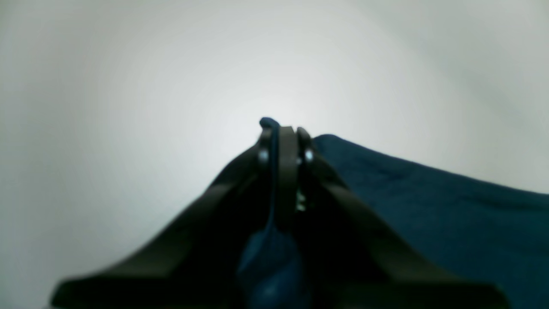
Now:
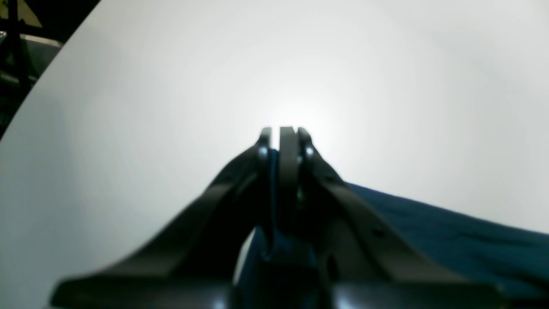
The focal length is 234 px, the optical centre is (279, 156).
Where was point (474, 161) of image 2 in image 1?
out of view
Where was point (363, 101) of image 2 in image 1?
hidden
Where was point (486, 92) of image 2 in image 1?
out of view
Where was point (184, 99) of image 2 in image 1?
out of view
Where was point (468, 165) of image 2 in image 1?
out of view
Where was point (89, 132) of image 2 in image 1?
out of view
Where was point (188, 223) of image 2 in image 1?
on the gripper
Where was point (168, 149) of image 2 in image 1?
out of view
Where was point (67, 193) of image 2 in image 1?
out of view
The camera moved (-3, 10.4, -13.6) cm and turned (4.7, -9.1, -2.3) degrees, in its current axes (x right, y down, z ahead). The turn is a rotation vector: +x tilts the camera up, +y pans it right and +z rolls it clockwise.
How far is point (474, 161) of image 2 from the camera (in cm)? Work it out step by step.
In image 1: out of view, so can't triangulate
Depth by eye ≈ 20.0 cm
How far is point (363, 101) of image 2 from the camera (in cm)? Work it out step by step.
In image 1: hidden, so can't triangulate
Depth by eye ≈ 23.1 cm
